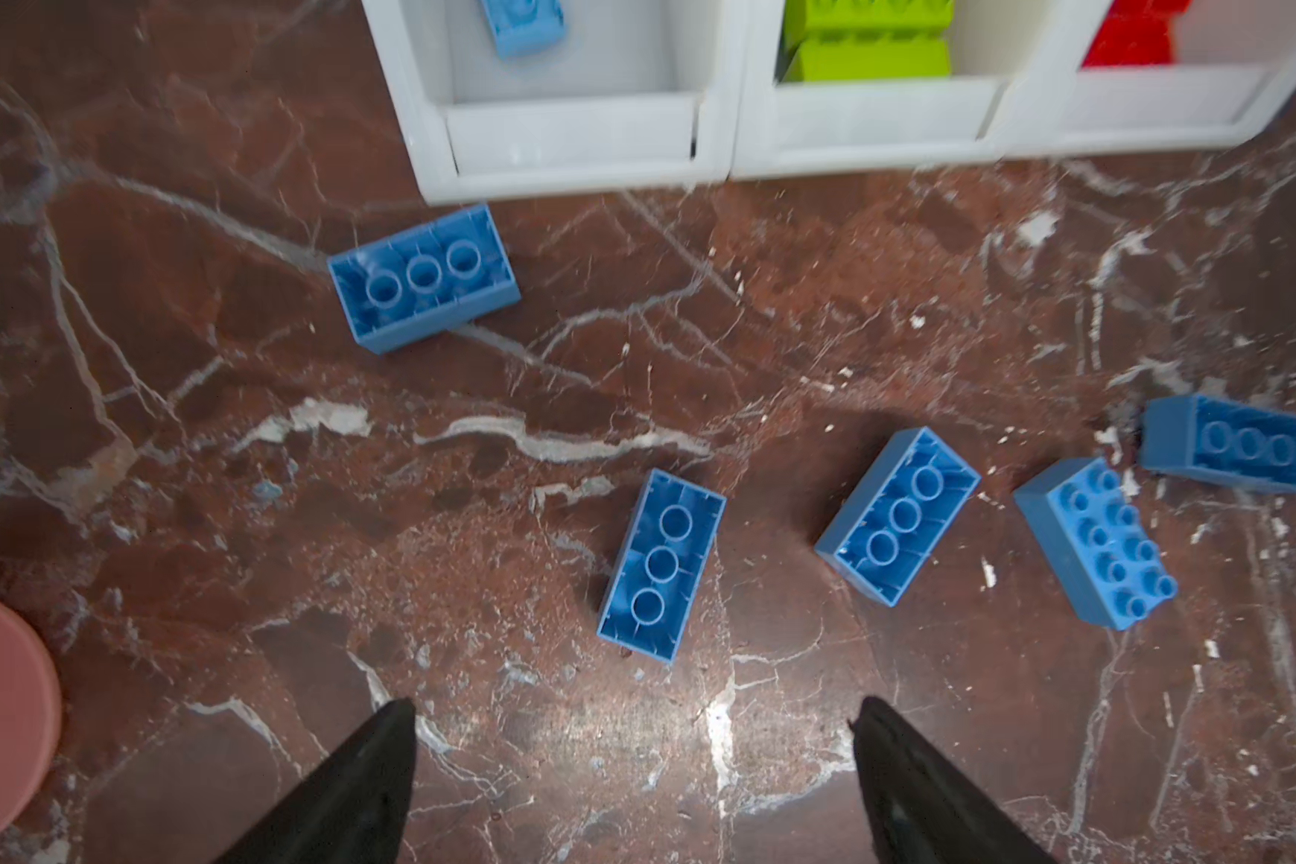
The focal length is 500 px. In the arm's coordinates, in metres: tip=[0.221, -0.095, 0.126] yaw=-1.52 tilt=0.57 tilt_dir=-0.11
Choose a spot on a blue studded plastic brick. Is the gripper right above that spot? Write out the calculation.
Blue studded plastic brick: at (916, 486)
Where the gripper would land: (602, 611)
Gap right in the image ~ 0.134 m
Gap up in the image ~ 0.044 m
Image right, in the arm's axes = (cos(yaw), sin(yaw)) = (cos(-1.52), sin(-1.52)) = (0.051, -0.999)
Image up, in the arm's axes = (-sin(yaw), cos(yaw)) = (0.999, 0.051)
Move = gap right * image right + gap up * image up = 0.134 * (0.051, -0.999) + 0.044 * (0.999, 0.051) = (0.051, -0.132) m
New position = tip + move = (0.221, -0.095) + (0.051, -0.132) = (0.272, -0.227) m
Distance to move = sqrt(0.051**2 + (-0.132)**2) = 0.142 m
Lined up (within 0.02 m)? 0.142 >= 0.02, so no
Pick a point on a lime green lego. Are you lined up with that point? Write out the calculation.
Lime green lego: at (891, 57)
Where the gripper would land: (602, 611)
Gap right in the image ~ 0.117 m
Gap up in the image ~ 0.206 m
Image right, in the arm's axes = (cos(yaw), sin(yaw)) = (cos(-1.52), sin(-1.52)) = (0.051, -0.999)
Image up, in the arm's axes = (-sin(yaw), cos(yaw)) = (0.999, 0.051)
Move = gap right * image right + gap up * image up = 0.117 * (0.051, -0.999) + 0.206 * (0.999, 0.051) = (0.212, -0.106) m
New position = tip + move = (0.221, -0.095) + (0.212, -0.106) = (0.433, -0.201) m
Distance to move = sqrt(0.212**2 + (-0.106)**2) = 0.237 m
Lined up (within 0.02 m)? 0.237 >= 0.02, so no
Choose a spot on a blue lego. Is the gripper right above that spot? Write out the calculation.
Blue lego: at (668, 544)
Where the gripper would land: (602, 611)
Gap right in the image ~ 0.026 m
Gap up in the image ~ 0.023 m
Image right, in the arm's axes = (cos(yaw), sin(yaw)) = (cos(-1.52), sin(-1.52)) = (0.051, -0.999)
Image up, in the arm's axes = (-sin(yaw), cos(yaw)) = (0.999, 0.051)
Move = gap right * image right + gap up * image up = 0.026 * (0.051, -0.999) + 0.023 * (0.999, 0.051) = (0.024, -0.025) m
New position = tip + move = (0.221, -0.095) + (0.024, -0.025) = (0.245, -0.120) m
Distance to move = sqrt(0.024**2 + (-0.025)**2) = 0.035 m
Lined up (within 0.02 m)? 0.035 >= 0.02, so no
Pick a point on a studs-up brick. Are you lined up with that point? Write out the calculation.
Studs-up brick: at (1105, 560)
Where the gripper would land: (602, 611)
Gap right in the image ~ 0.214 m
Gap up in the image ~ 0.014 m
Image right, in the arm's axes = (cos(yaw), sin(yaw)) = (cos(-1.52), sin(-1.52)) = (0.051, -0.999)
Image up, in the arm's axes = (-sin(yaw), cos(yaw)) = (0.999, 0.051)
Move = gap right * image right + gap up * image up = 0.214 * (0.051, -0.999) + 0.014 * (0.999, 0.051) = (0.025, -0.213) m
New position = tip + move = (0.221, -0.095) + (0.025, -0.213) = (0.246, -0.308) m
Distance to move = sqrt(0.025**2 + (-0.213)**2) = 0.214 m
Lined up (within 0.02 m)? 0.214 >= 0.02, so no
